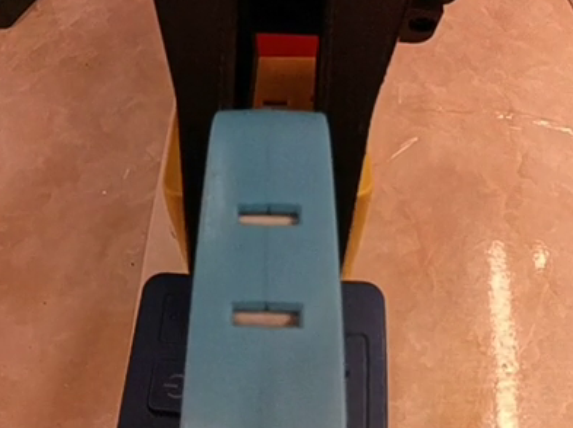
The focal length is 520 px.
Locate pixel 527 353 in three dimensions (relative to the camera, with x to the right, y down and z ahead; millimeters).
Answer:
(103, 59, 198)

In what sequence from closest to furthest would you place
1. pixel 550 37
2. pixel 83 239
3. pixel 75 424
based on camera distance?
pixel 75 424, pixel 83 239, pixel 550 37

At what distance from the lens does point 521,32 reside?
1.062ft

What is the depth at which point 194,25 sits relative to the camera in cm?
8.4

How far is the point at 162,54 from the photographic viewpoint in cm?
31.5

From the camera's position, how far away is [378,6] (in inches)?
3.25

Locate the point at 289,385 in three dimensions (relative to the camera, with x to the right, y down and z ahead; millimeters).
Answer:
(0, 17, 49)

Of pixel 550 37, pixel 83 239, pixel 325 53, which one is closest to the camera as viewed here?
pixel 325 53

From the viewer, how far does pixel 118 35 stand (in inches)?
13.05

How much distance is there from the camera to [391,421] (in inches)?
7.31

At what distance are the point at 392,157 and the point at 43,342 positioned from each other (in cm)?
19.1

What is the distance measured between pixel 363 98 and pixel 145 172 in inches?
7.57

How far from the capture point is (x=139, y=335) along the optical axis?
113 mm

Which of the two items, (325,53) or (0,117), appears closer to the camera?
(325,53)

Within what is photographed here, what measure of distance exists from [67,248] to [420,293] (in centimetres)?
16.5

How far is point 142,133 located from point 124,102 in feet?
0.099

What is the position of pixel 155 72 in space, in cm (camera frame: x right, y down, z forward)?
(-8.1, -8.8, 30.5)

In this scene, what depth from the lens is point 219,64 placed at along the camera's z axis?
85mm

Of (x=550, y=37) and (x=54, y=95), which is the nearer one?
(x=54, y=95)

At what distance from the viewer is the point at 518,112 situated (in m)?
0.278

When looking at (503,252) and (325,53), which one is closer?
(325,53)

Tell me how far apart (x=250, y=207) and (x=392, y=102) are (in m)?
0.240
